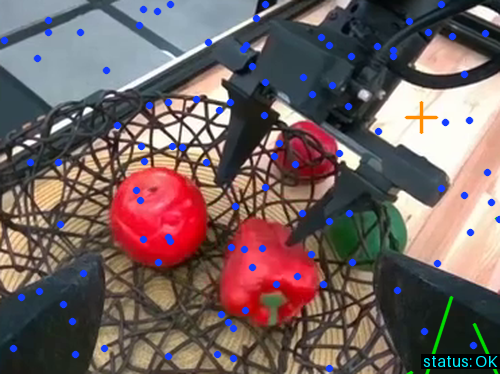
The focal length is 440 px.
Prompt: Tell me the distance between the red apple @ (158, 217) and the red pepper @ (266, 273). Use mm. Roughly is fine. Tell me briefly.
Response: About 91 millimetres.

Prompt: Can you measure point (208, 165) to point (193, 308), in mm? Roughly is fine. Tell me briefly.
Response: That's roughly 135 millimetres.

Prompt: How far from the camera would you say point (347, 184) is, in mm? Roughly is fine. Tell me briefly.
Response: It's 275 millimetres away.

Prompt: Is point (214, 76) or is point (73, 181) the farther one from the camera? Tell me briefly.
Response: point (214, 76)

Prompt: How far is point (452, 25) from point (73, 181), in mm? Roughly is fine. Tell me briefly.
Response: ~657 millimetres

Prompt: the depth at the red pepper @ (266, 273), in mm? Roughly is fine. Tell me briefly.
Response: 317 millimetres.

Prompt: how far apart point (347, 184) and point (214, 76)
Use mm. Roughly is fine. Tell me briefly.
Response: 344 millimetres or so.

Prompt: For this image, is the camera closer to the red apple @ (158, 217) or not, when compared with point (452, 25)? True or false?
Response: True.

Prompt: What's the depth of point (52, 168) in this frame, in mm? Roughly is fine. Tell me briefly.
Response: Maybe 341 millimetres.

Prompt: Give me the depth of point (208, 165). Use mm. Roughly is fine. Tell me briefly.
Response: Roughly 415 millimetres.

